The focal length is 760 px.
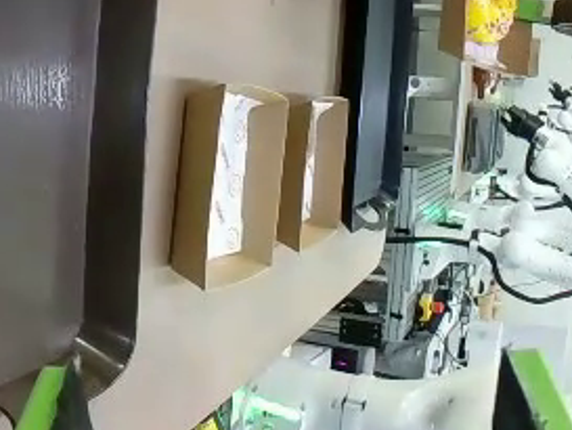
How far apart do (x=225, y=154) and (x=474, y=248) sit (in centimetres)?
248.5

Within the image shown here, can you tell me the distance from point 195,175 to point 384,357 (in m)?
2.44

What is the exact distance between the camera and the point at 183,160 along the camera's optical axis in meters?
0.52

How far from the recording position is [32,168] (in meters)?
0.36

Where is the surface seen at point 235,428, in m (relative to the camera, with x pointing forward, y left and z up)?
(1.061, 0.071, -0.308)

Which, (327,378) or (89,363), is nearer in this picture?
(89,363)

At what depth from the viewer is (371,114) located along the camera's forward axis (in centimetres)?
99.6

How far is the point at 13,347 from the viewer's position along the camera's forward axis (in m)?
0.37

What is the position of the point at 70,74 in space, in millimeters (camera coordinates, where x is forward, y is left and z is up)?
(382, 113, 72)

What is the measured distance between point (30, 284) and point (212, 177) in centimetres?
16.2

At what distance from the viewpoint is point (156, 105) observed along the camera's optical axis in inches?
18.84

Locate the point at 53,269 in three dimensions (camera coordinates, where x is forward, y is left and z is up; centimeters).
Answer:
(39.1, 12.3, -3.1)

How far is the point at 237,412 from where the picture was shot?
1068 millimetres

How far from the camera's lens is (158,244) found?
50.5 centimetres

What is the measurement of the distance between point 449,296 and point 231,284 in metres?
2.44

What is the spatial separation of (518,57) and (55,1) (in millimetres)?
457

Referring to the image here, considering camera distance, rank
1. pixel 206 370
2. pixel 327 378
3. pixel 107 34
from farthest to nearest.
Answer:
pixel 327 378 → pixel 206 370 → pixel 107 34

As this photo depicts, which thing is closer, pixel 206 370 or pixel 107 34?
pixel 107 34

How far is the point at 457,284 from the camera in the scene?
2927mm

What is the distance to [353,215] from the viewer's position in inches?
35.80

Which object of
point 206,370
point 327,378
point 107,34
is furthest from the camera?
point 327,378

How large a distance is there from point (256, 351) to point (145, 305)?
23.0 cm
